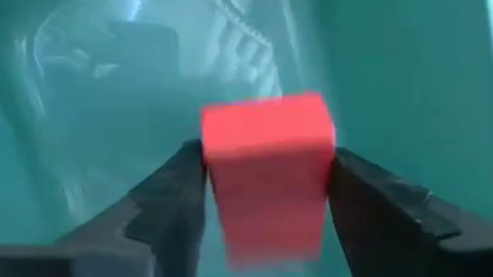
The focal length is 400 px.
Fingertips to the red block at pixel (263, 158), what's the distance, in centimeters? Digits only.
1.7

